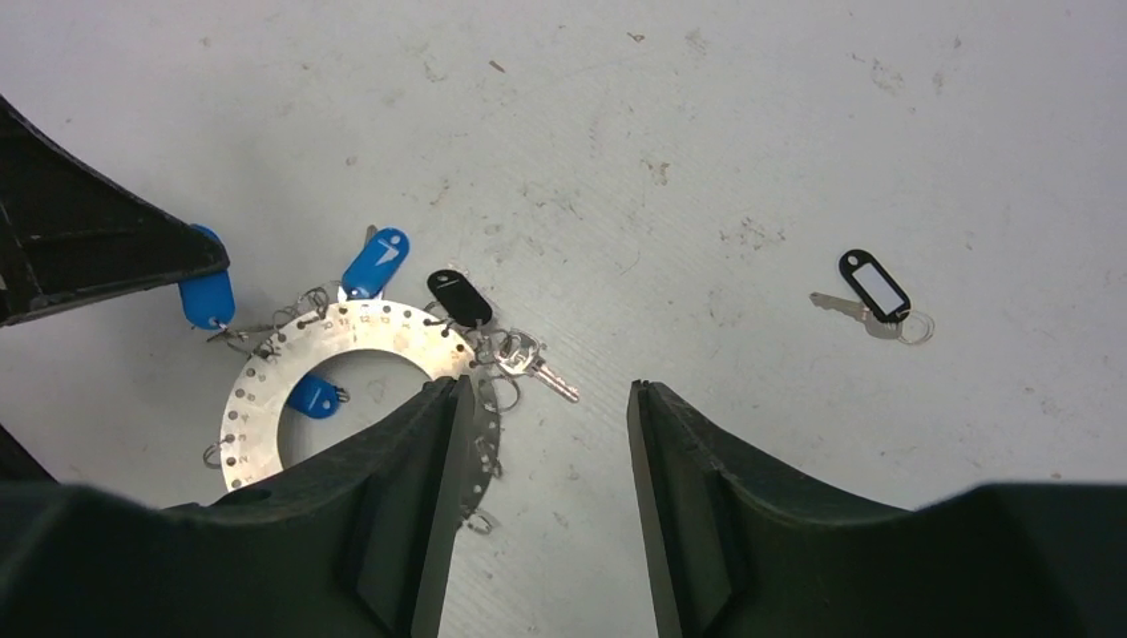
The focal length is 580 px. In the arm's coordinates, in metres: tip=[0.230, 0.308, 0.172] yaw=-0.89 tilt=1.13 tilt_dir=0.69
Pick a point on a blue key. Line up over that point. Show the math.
Blue key: at (374, 266)
Where the gripper would land: (562, 430)
Error right in the image ≈ -0.108 m
Error up in the image ≈ 0.094 m
Image right, in the arm's axes = (cos(yaw), sin(yaw)) = (cos(-0.89), sin(-0.89)) = (0.629, -0.777)
Image up, in the arm's axes = (-sin(yaw), cos(yaw)) = (0.777, 0.629)
Move = error right × image right + error up × image up = -0.108 × (0.629, -0.777) + 0.094 × (0.777, 0.629) = (0.005, 0.143) m
Goal = tip + move = (0.230, 0.308) + (0.005, 0.143) = (0.235, 0.451) m
Distance to move = √(0.005² + 0.143²) = 0.143 m
Lined up already (within 0.02 m)? 0.143 ≥ 0.02, so no
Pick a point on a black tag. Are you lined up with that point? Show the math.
Black tag: at (867, 275)
Where the gripper would land: (562, 430)
Error right in the image ≈ 0.174 m
Error up in the image ≈ 0.087 m
Image right, in the arm's axes = (cos(yaw), sin(yaw)) = (cos(-0.89), sin(-0.89)) = (0.629, -0.777)
Image up, in the arm's axes = (-sin(yaw), cos(yaw)) = (0.777, 0.629)
Move = error right × image right + error up × image up = 0.174 × (0.629, -0.777) + 0.087 × (0.777, 0.629) = (0.177, -0.080) m
Goal = tip + move = (0.230, 0.308) + (0.177, -0.080) = (0.407, 0.228) m
Distance to move = √(0.177² + (-0.080)²) = 0.194 m
Lined up (within 0.02 m)? 0.194 ≥ 0.02, so no
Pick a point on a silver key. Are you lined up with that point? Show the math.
Silver key: at (518, 352)
Where the gripper would land: (562, 430)
Error right in the image ≈ -0.024 m
Error up in the image ≈ 0.043 m
Image right, in the arm's axes = (cos(yaw), sin(yaw)) = (cos(-0.89), sin(-0.89)) = (0.629, -0.777)
Image up, in the arm's axes = (-sin(yaw), cos(yaw)) = (0.777, 0.629)
Move = error right × image right + error up × image up = -0.024 × (0.629, -0.777) + 0.043 × (0.777, 0.629) = (0.018, 0.046) m
Goal = tip + move = (0.230, 0.308) + (0.018, 0.046) = (0.248, 0.354) m
Distance to move = √(0.018² + 0.046²) = 0.049 m
Lined up (within 0.02 m)? 0.049 ≥ 0.02, so no
